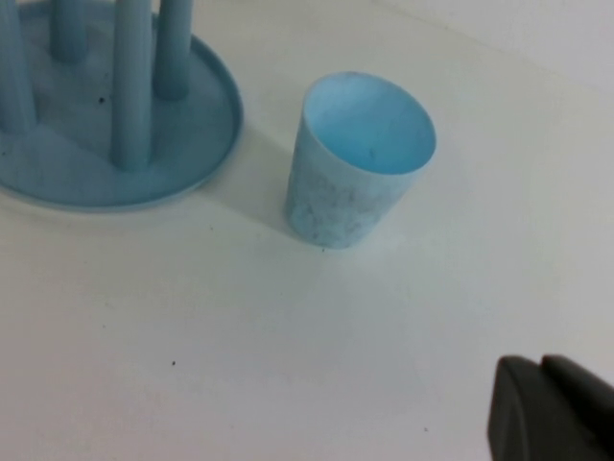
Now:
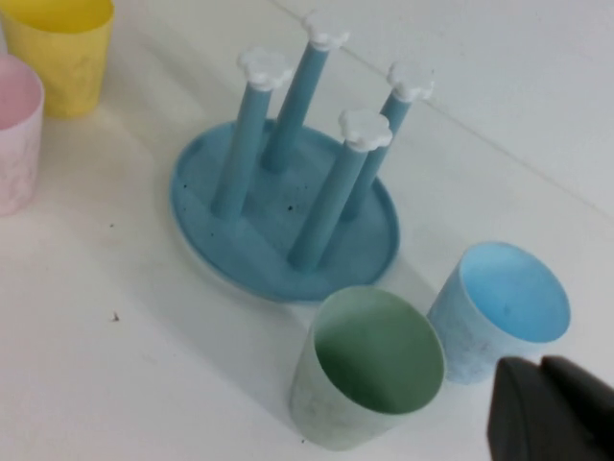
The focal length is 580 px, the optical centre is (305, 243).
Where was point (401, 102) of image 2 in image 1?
out of view
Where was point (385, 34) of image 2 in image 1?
out of view
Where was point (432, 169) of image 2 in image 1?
[265, 21]
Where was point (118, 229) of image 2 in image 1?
out of view
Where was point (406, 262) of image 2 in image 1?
[256, 130]
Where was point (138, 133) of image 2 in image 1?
out of view
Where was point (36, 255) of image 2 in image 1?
out of view
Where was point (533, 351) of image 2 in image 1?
[403, 183]
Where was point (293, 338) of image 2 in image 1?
[139, 249]
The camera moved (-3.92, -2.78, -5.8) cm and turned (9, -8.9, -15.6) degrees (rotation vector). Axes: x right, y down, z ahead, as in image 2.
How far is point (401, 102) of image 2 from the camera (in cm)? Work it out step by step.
In image 1: out of view, so can't triangulate
Estimated depth ≈ 39.4 cm
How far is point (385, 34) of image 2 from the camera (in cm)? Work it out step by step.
In image 1: out of view, so can't triangulate
Estimated depth ≈ 62.3 cm
